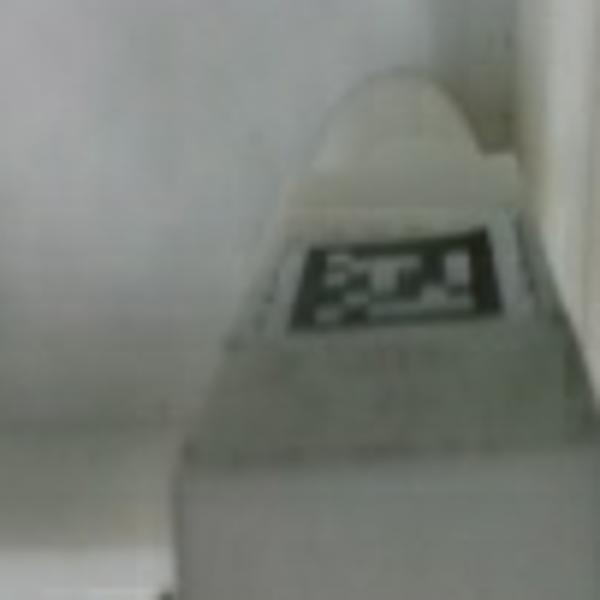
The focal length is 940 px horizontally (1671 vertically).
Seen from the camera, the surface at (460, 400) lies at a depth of 8 centimetres.
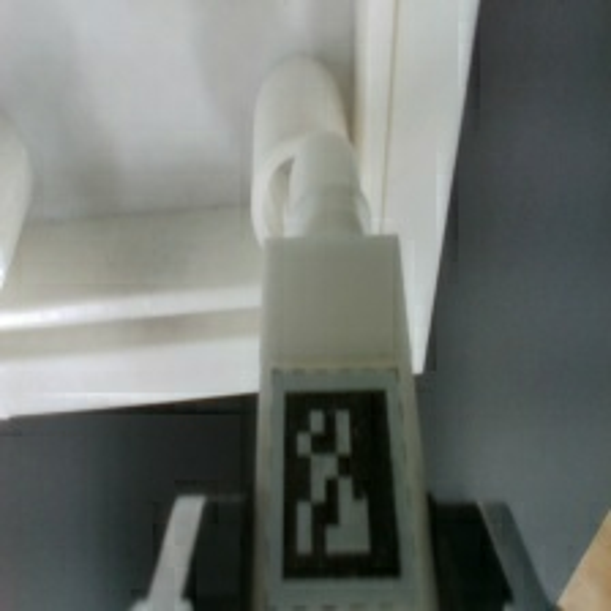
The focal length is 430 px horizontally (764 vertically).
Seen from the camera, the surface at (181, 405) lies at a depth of 23 centimetres.
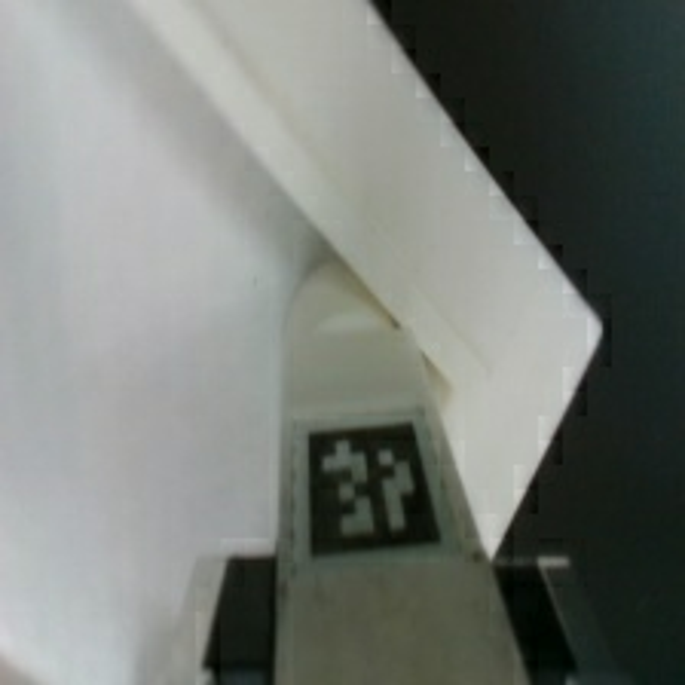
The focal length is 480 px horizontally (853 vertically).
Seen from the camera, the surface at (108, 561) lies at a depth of 15 centimetres.
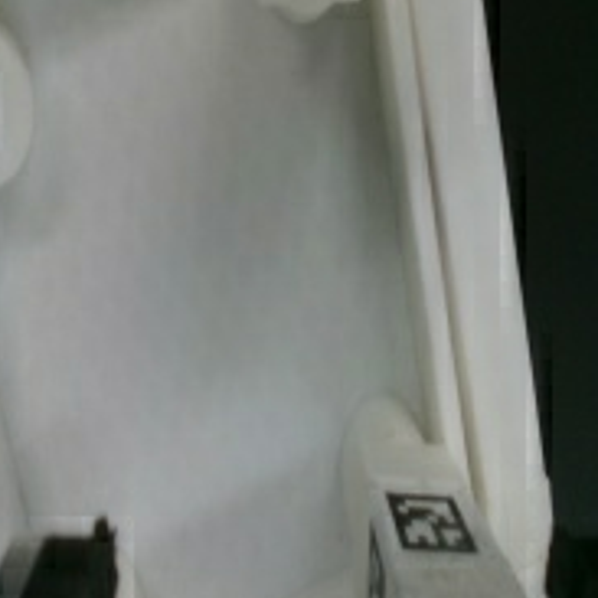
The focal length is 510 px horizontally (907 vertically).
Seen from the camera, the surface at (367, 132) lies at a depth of 18 centimetres.
